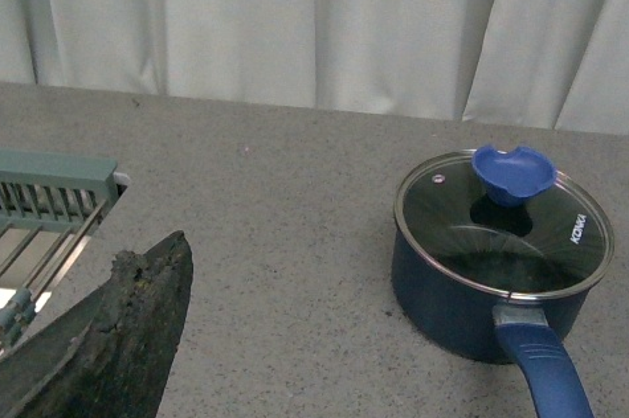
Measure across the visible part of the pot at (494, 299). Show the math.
Real size ≈ 13.5 cm
Edge pixels: (401, 305), (579, 308)
Apparent size = sqrt((579 - 401)^2 + (308 - 305)^2) = 178 px
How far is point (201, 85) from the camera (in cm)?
72.1
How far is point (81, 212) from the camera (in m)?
0.605
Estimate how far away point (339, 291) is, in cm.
45.8
